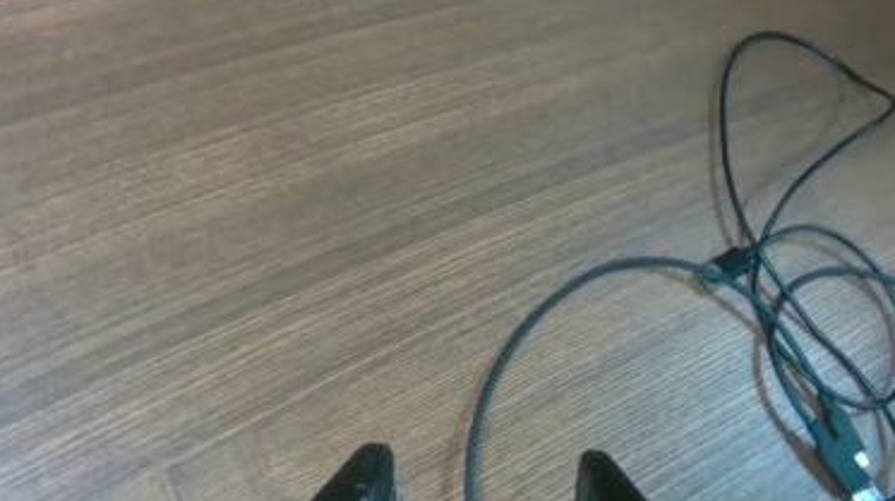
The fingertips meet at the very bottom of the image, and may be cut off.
(1) whats the distance gripper tips -> the small plug at column 836, row 437
Report lengths in centimeters. Leave out the unit.
Solution: 35.6
